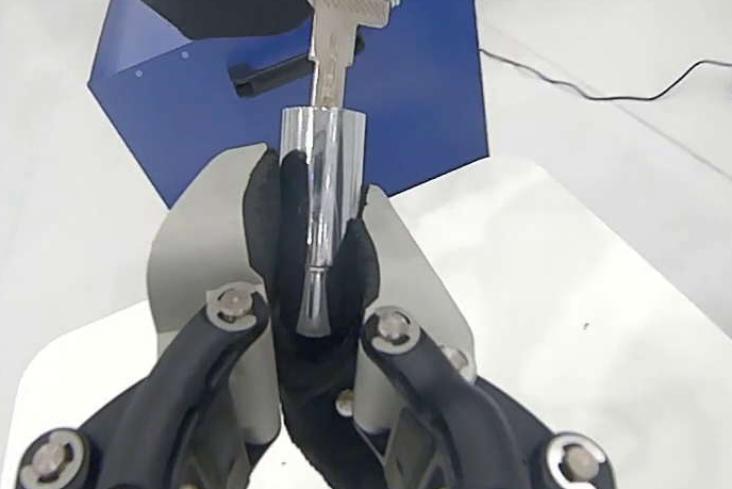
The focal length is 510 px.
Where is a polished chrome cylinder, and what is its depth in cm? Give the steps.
Pixel: (331, 136)
Edge pixels: (314, 336), (324, 108)
Span in pixels = √((324 − 314)² + (336 − 108)²) = 228 px
Physical span ≈ 4.8 cm
Depth = focal length × physical span / span in pixels = 510 × 4.8 / 228 = 10.7 cm
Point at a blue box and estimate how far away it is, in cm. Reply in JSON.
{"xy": [170, 97], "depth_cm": 52.7}
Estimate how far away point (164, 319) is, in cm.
9.1
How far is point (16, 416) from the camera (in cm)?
50.0
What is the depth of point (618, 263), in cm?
43.4
